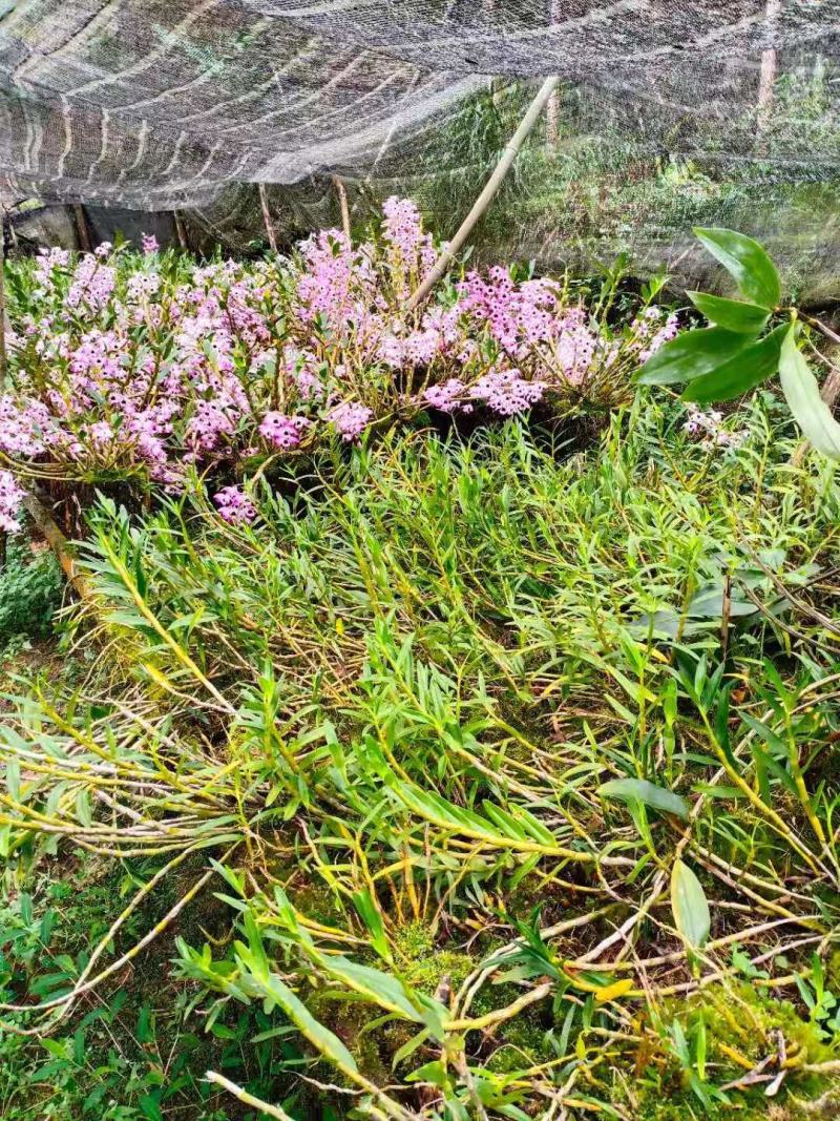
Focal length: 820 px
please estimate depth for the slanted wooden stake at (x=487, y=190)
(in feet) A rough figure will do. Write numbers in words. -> ten feet
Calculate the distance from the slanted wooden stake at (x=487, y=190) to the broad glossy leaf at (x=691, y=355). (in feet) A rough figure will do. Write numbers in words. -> nine feet
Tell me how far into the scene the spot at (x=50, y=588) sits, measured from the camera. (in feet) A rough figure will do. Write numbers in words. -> eight feet
